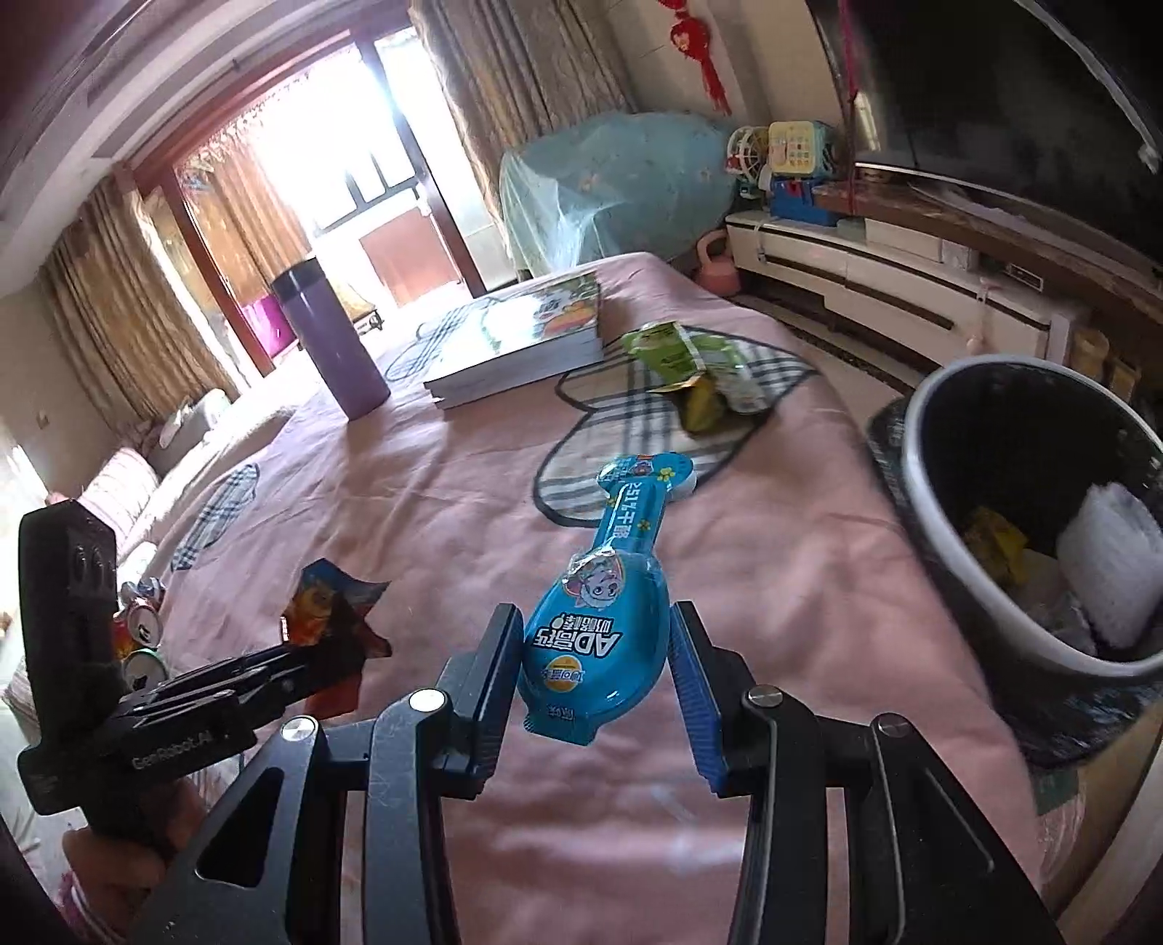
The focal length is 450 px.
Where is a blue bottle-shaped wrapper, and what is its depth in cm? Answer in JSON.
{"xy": [600, 631], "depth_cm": 10.9}
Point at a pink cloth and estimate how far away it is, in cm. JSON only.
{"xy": [608, 841], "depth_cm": 11.7}
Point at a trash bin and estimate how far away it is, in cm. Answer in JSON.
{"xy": [959, 437], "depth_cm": 19.4}
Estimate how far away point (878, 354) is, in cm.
100.4
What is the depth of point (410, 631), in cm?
21.3
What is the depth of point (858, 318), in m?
1.00
